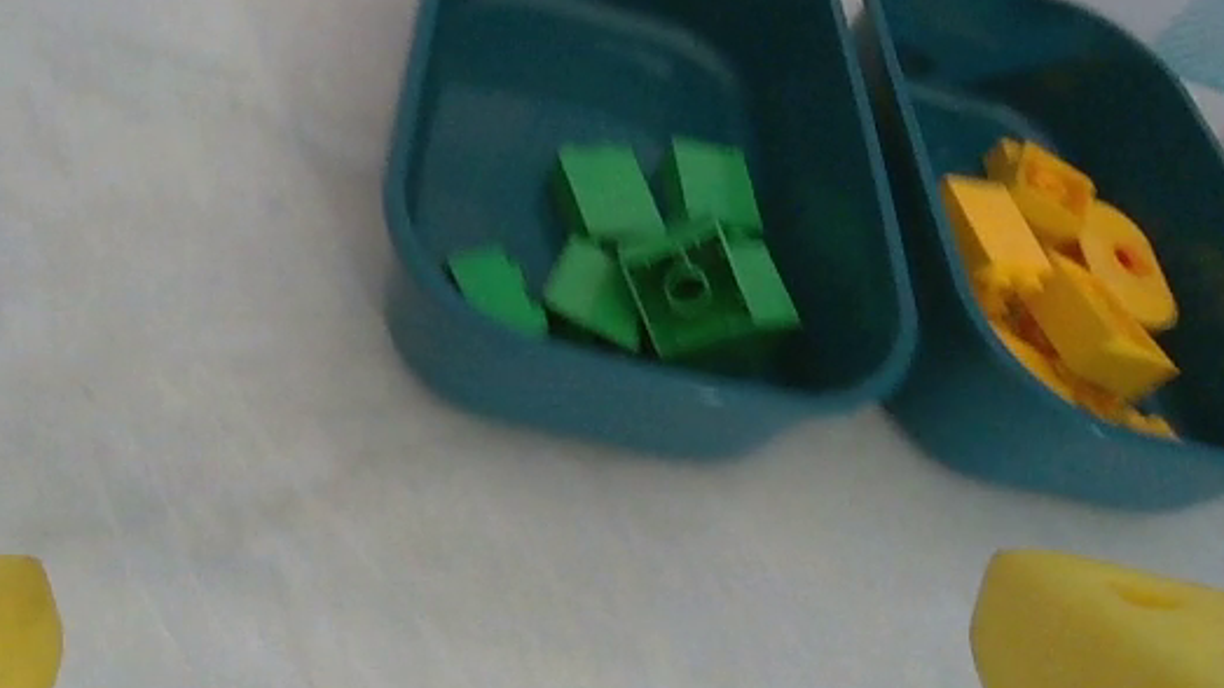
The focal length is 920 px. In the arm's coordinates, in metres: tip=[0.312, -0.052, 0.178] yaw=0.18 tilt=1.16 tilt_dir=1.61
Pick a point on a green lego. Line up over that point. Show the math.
Green lego: at (590, 300)
Spot straight below the gripper: below the picture
Error right in the picture ≈ 0.066 m
Error up in the picture ≈ 0.138 m
Picture right, in the arm's axes = (cos(yaw), sin(yaw)) = (cos(0.18), sin(0.18)) = (0.984, 0.179)
Picture up, in the arm's axes = (-sin(yaw), cos(yaw)) = (-0.179, 0.984)
Move = error right × picture right + error up × picture up = 0.066 × (0.984, 0.179) + 0.138 × (-0.179, 0.984) = (0.040, 0.148) m
New position = tip + move = (0.312, -0.052) + (0.040, 0.148) = (0.352, 0.096) m
Distance to move = √(0.040² + 0.148²) = 0.153 m
Already lined up (within 0.02 m)? 0.153 ≥ 0.02, so no
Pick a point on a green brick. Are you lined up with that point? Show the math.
Green brick: at (600, 186)
Spot straight below the gripper: below the picture
Error right in the picture ≈ 0.078 m
Error up in the picture ≈ 0.202 m
Picture right, in the arm's axes = (cos(yaw), sin(yaw)) = (cos(0.18), sin(0.18)) = (0.984, 0.179)
Picture up, in the arm's axes = (-sin(yaw), cos(yaw)) = (-0.179, 0.984)
Move = error right × picture right + error up × picture up = 0.078 × (0.984, 0.179) + 0.202 × (-0.179, 0.984) = (0.041, 0.213) m
New position = tip + move = (0.312, -0.052) + (0.041, 0.213) = (0.353, 0.161) m
Distance to move = √(0.041² + 0.213²) = 0.217 m
Lined up (within 0.02 m)? 0.217 ≥ 0.02, so no
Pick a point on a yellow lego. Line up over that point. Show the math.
Yellow lego: at (1051, 190)
Spot straight below the gripper: below the picture
Error right in the picture ≈ 0.270 m
Error up in the picture ≈ 0.227 m
Picture right, in the arm's axes = (cos(yaw), sin(yaw)) = (cos(0.18), sin(0.18)) = (0.984, 0.179)
Picture up, in the arm's axes = (-sin(yaw), cos(yaw)) = (-0.179, 0.984)
Move = error right × picture right + error up × picture up = 0.270 × (0.984, 0.179) + 0.227 × (-0.179, 0.984) = (0.225, 0.272) m
New position = tip + move = (0.312, -0.052) + (0.225, 0.272) = (0.537, 0.220) m
Distance to move = √(0.225² + 0.272²) = 0.353 m
Already lined up (within 0.02 m)? 0.353 ≥ 0.02, so no
